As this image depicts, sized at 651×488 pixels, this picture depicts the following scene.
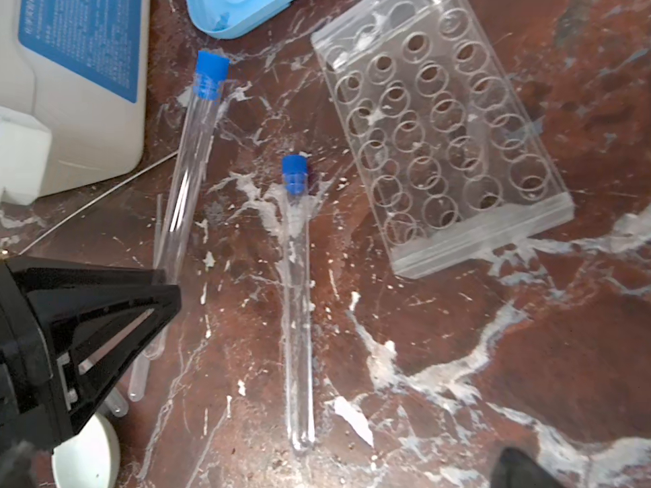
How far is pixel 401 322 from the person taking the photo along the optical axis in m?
0.252

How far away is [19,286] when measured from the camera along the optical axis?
18.9 centimetres

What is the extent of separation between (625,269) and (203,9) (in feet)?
0.984

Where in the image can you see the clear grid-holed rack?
[438, 136]

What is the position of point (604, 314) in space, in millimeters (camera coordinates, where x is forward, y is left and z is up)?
(217, -116, -27)

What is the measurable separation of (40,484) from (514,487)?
40.4 cm

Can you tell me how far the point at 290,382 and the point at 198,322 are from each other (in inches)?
3.10

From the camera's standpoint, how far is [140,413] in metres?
0.322

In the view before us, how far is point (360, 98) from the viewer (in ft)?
0.892

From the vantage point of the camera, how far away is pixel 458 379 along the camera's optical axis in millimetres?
238

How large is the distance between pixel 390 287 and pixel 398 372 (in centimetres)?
4.1

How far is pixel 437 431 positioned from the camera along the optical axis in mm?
239

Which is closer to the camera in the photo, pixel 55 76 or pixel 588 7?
pixel 588 7

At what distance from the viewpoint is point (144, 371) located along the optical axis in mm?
322

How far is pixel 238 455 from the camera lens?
284 millimetres

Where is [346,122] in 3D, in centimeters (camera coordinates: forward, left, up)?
(27.5, -1.1, 6.9)

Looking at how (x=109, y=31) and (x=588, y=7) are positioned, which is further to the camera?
(x=109, y=31)

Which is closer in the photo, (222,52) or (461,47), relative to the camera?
(461,47)
